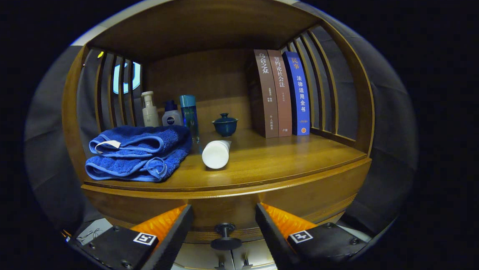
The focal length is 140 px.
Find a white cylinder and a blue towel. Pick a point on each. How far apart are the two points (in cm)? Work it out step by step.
White cylinder: pixel (215, 154), depth ~ 18.0 cm
Blue towel: pixel (147, 141), depth ~ 18.4 cm
Difference across the image ~ 10.7 cm
Depth difference = 18.4 - 18.0 = 0.4 cm
Distance = sqrt(difference across the image**2 + depth difference**2) = sqrt(10.7**2 + 0.4**2) = 10.7 cm
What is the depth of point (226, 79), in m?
0.415
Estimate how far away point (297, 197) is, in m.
0.137
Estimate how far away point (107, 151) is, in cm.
16.8
